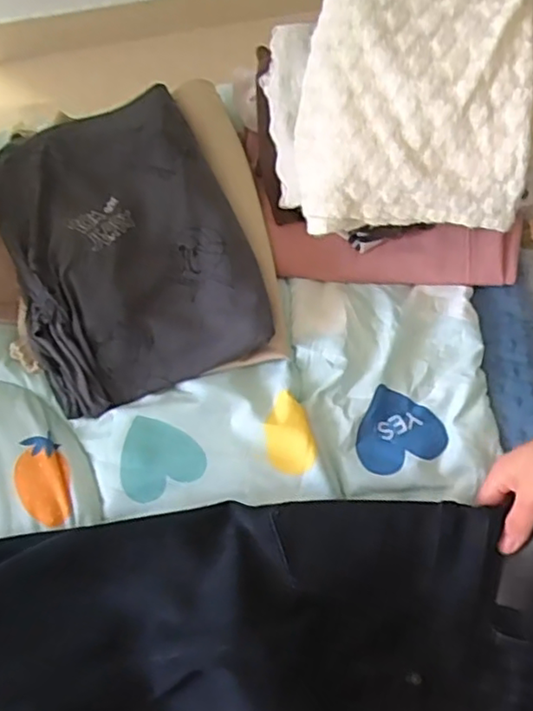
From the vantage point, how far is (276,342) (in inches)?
26.36

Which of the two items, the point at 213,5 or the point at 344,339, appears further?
the point at 213,5

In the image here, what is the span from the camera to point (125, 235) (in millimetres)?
658

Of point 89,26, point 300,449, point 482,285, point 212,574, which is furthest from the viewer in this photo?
point 89,26

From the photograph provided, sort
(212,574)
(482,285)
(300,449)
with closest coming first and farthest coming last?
(212,574), (300,449), (482,285)

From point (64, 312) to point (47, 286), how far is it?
0.031 meters

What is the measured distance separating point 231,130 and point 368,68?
0.196 m

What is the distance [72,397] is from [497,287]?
0.459 meters

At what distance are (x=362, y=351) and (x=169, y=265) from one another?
219 mm

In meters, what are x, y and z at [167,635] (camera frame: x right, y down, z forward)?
(-0.085, 0.241, 0.546)

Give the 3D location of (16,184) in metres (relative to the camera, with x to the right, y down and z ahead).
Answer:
(-0.260, -0.177, 0.659)

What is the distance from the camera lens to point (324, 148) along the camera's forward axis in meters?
0.621

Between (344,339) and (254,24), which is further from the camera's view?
(254,24)

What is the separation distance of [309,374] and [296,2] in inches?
45.84

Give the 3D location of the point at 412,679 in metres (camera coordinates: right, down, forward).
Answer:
(0.123, 0.275, 0.545)

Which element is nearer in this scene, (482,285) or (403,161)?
(403,161)

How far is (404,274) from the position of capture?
2.302 feet

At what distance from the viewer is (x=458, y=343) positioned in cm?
65.2

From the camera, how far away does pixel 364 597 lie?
55.2cm

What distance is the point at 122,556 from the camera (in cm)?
57.3

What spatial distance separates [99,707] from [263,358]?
13.81 inches

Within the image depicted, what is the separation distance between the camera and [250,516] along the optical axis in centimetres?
58.5

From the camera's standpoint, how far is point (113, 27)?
147.4 cm
